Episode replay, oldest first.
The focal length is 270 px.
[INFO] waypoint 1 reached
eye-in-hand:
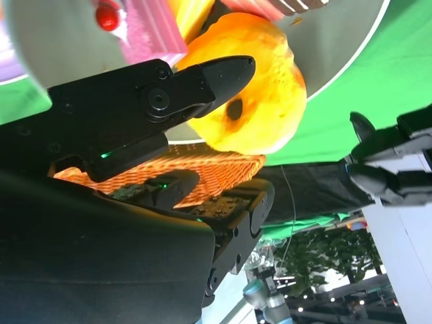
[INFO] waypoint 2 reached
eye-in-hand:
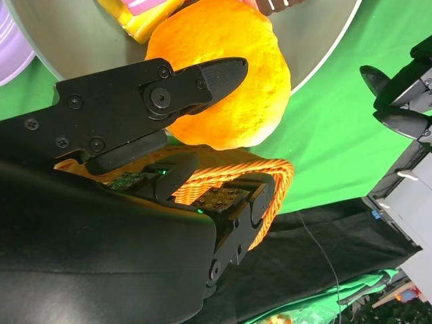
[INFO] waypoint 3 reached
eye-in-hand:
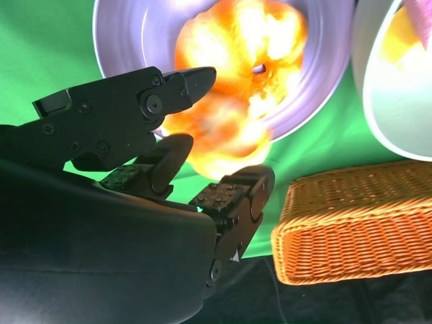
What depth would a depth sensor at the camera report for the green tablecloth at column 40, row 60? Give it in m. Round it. 0.21 metres
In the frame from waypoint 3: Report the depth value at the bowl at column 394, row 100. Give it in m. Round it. 0.21 metres
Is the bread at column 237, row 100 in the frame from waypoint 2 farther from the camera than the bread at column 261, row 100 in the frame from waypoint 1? no
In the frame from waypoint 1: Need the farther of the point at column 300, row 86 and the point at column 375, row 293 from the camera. the point at column 375, row 293
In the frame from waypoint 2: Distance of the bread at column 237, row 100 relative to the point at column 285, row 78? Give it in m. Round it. 0.04 metres
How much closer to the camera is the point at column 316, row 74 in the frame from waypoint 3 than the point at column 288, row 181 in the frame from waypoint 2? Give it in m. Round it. 0.08 metres
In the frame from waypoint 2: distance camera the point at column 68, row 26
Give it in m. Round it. 0.16 metres
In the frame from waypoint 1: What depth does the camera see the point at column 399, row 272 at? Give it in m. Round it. 2.20 metres
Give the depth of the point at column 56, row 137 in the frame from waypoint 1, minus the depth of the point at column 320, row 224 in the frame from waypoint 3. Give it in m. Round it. -0.21 metres
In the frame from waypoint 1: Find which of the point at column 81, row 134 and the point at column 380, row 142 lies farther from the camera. the point at column 380, row 142
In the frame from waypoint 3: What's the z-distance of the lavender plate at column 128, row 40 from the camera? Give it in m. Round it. 0.20 metres
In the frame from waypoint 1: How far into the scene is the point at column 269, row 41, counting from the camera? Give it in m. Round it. 0.17 metres
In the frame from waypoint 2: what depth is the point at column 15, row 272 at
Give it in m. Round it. 0.04 metres
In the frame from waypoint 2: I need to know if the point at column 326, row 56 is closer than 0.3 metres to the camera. yes
